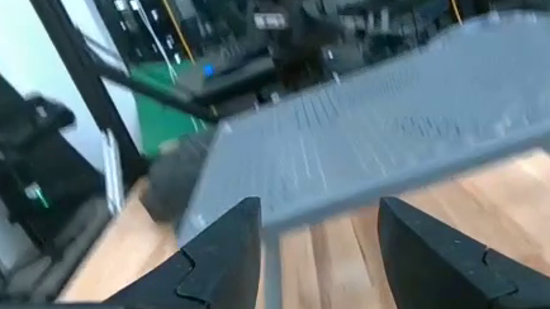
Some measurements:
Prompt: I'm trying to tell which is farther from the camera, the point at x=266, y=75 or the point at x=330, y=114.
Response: the point at x=266, y=75

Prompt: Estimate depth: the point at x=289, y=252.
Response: 0.418 m

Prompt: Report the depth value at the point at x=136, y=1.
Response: 3.869 m

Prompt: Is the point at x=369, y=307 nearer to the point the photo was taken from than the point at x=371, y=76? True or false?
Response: true

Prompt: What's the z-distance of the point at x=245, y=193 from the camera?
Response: 0.250 m

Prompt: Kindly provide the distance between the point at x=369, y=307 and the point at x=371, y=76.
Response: 0.197 m

